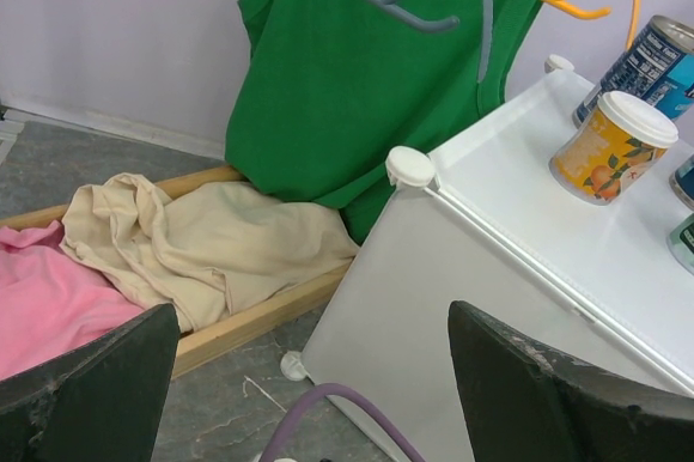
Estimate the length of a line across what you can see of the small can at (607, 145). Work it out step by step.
Actual span: about 6.2 cm
Edges: (582, 125), (642, 173)
Span in pixels = sqrt((642 - 582)^2 + (173 - 125)^2) = 77 px
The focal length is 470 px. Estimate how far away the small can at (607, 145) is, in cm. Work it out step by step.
Depth = focal length * actual span / span in pixels = 470 * 6.2 / 77 = 37.8 cm
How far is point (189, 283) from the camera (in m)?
0.501
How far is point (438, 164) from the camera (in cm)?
34.8
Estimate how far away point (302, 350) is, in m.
0.574
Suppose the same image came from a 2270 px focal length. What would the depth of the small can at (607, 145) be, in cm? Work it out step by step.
Depth = focal length * actual span / span in pixels = 2270 * 6.2 / 77 = 182.8 cm
